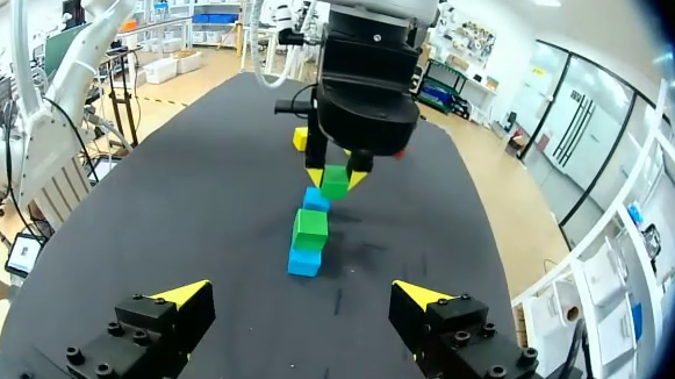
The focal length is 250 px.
1. Does the width of the green cube at (311, 224) exceed 20 mm? Return a boolean.
true
2. Give the depth of the blue cube at (304, 264) relative to the camera. I need it in millimeters. No need to be exact. Digits only.
244
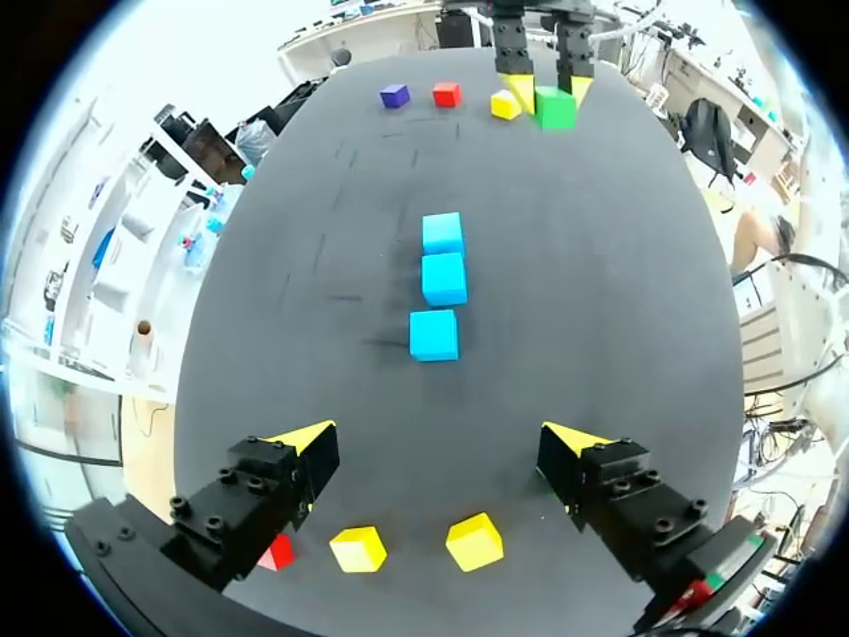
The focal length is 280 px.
3. Does the width of the small light-blue cube at (441, 228) exceed 20 mm? Return a boolean.
true
4. Give the depth of the small light-blue cube at (441, 228) relative to the camera. I need it in millimeters. No need to be exact. Digits only.
211
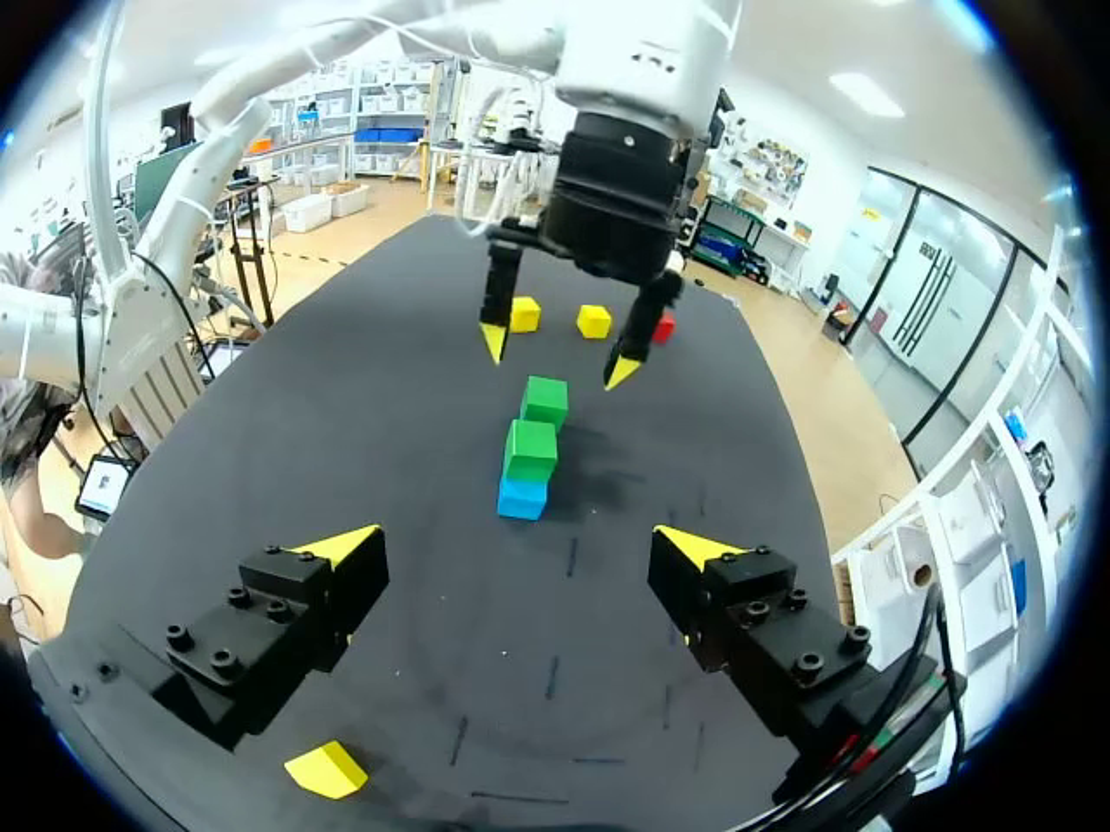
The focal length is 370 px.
5. Give the depth of the yellow cube at (595, 321) relative to the camera. I need it in millimeters. No need to be exact. Digits only.
433
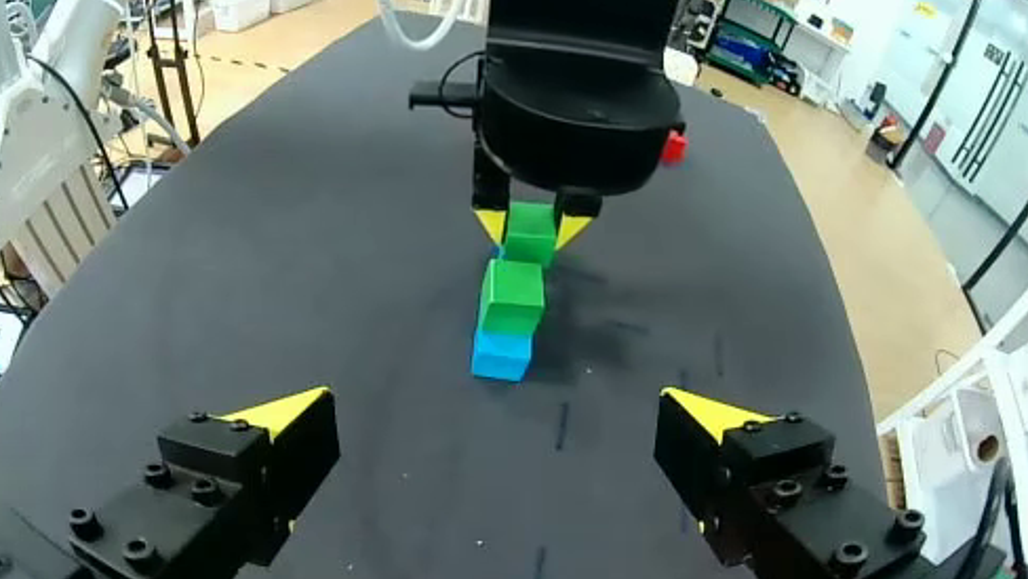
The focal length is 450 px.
6. Give the depth of the blue cube at (502, 358) relative to the camera. I need it in millimeters. No need to be exact. Digits only.
244
